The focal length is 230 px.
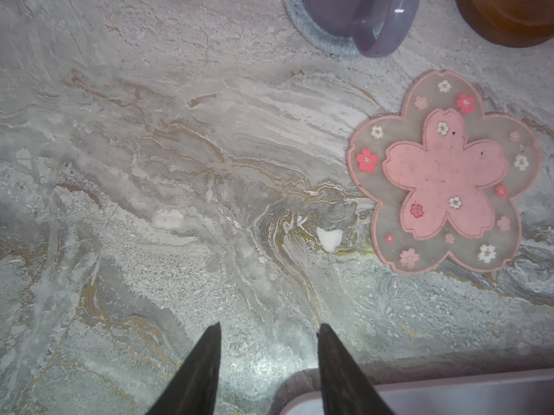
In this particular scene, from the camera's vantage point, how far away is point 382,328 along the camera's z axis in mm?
192

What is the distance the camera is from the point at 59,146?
180 mm

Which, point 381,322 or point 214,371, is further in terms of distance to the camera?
point 381,322

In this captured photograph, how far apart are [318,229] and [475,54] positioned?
18.8cm

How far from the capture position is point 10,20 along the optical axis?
7.01 inches

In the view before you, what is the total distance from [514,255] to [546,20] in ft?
0.575

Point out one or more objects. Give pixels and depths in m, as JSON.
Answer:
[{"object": "light blue crocheted coaster", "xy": [317, 37], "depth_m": 0.184}, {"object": "tray", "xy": [479, 393], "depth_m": 0.192}]

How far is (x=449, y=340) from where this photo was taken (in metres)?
0.194

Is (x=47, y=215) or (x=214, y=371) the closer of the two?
(x=214, y=371)

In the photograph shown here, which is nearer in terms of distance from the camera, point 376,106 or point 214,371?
point 214,371

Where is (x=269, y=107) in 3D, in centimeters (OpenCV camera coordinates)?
(-0.6, -7.6, 18.8)

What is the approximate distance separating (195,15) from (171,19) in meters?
0.020

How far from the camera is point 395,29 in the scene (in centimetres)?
12.3

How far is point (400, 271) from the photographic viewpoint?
189mm

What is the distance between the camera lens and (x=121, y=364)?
182 millimetres

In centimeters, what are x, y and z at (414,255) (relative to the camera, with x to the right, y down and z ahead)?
(10.8, 3.5, 18.9)

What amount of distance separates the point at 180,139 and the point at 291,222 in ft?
0.358

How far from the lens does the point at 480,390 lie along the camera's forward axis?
192mm
